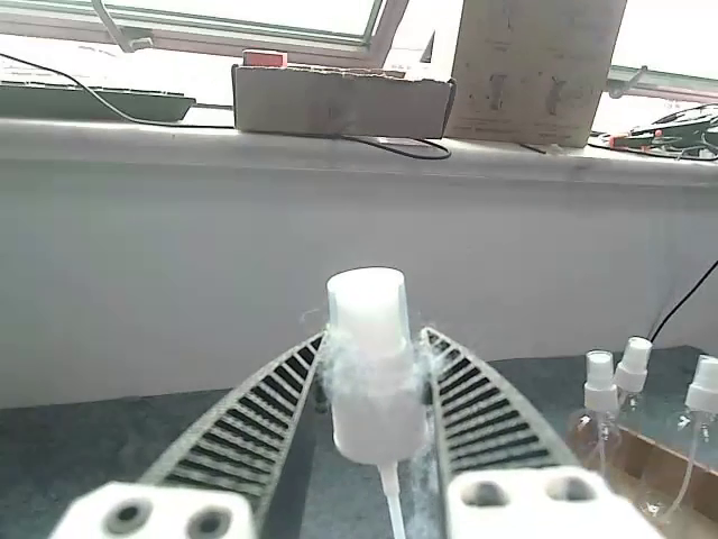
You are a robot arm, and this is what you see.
Query: What is the Euclidean distance between the point at (258,173) and the point at (351,252)?
A: 22 centimetres
B: 12 centimetres
Result: B: 12 centimetres
Query: What's the 3D distance the point at (198,44) to the point at (561,149)?
A: 51 centimetres
B: 36 centimetres
C: 72 centimetres
D: 26 centimetres
Result: A: 51 centimetres
Query: Give the range difference of the point at (198,44) relative to the point at (561,149).
A: 17 centimetres
B: 35 centimetres
Result: A: 17 centimetres
Query: Between the point at (605,307) and the point at (185,188), which is further from where the shot was taken?
A: the point at (185,188)
B: the point at (605,307)
Result: B: the point at (605,307)
Query: depth of the point at (258,173)
A: 94 centimetres
B: 11 centimetres
C: 46 centimetres
D: 22 centimetres
Result: C: 46 centimetres
Query: Can you tell if the point at (66,329) is more than 22 centimetres away from the camera?
A: Yes
B: No
Result: A: Yes
Query: Quick one: depth of the point at (351,252)?
A: 24 centimetres
B: 35 centimetres
C: 52 centimetres
Result: C: 52 centimetres
